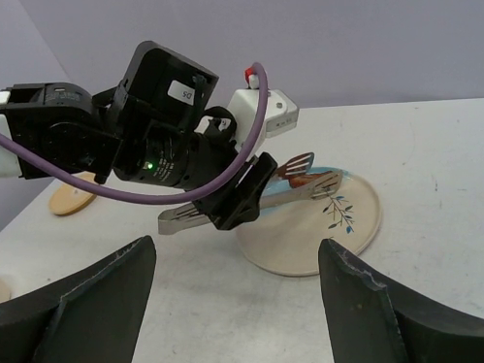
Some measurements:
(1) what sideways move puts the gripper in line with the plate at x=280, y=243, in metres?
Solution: right by 0.045 m
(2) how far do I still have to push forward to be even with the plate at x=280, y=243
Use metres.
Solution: approximately 0.210 m
